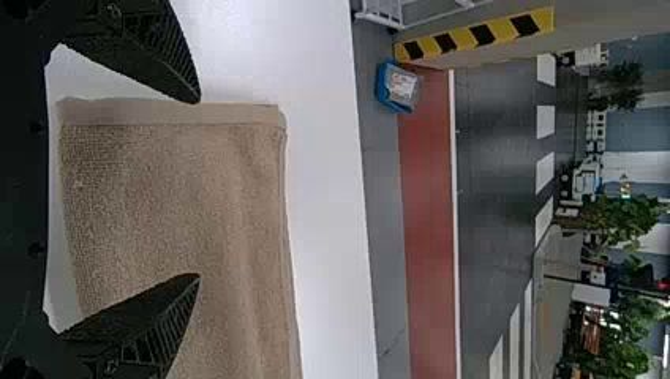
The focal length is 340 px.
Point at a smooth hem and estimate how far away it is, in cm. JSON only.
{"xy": [169, 112], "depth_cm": 23.4}
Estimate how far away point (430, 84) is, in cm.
247.4
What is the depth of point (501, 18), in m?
1.611
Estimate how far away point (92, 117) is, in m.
0.200
